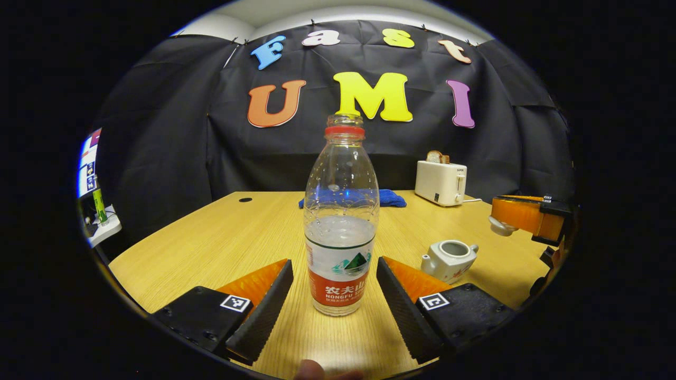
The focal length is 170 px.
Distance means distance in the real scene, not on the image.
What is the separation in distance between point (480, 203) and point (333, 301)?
2.220 ft

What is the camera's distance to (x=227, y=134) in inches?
25.22

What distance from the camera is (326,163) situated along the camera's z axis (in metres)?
0.109

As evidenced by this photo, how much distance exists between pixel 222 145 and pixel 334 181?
0.836m

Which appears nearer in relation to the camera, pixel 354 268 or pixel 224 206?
pixel 354 268

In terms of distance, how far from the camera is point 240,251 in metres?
0.252

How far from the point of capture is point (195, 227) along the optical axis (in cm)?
31.3

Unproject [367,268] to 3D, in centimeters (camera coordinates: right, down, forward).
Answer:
(2.5, 7.0, 12.4)

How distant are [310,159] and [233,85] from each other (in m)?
0.661

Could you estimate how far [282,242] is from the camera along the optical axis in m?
0.297

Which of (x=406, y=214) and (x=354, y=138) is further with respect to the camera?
(x=406, y=214)

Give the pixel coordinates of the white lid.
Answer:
[499, 226]

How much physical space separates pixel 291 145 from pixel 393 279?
2.159 ft

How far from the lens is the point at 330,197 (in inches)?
4.20

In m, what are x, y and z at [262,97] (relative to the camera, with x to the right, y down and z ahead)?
(-0.350, -0.510, 0.617)

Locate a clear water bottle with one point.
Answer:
(340, 221)

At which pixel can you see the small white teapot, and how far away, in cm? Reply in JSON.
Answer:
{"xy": [448, 258], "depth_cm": 14.9}

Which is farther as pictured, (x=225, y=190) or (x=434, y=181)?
(x=225, y=190)

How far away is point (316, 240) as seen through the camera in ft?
0.366

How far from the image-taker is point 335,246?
0.107m
